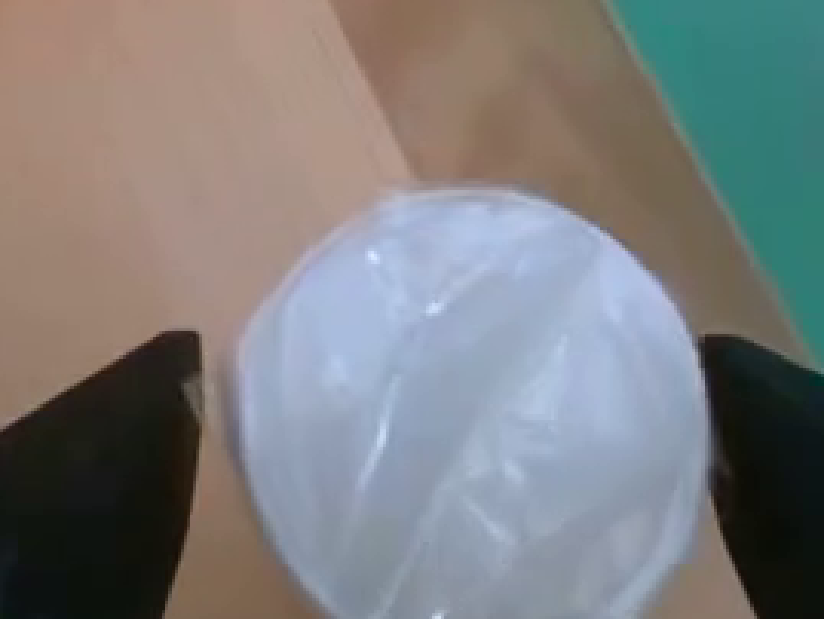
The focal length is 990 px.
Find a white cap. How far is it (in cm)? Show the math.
Position in the image: (470, 427)
Endpoints: (304, 259), (648, 604)
Apparent size = √((648 - 304)² + (604 - 259)²) = 487 px
Actual size ≈ 4.6 cm
Distance from the camera = focal length × actual size / apparent size = 990 × 4.6 / 487 = 9.4 cm
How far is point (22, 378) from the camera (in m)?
0.155
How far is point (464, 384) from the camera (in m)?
0.095
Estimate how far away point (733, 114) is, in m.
0.170
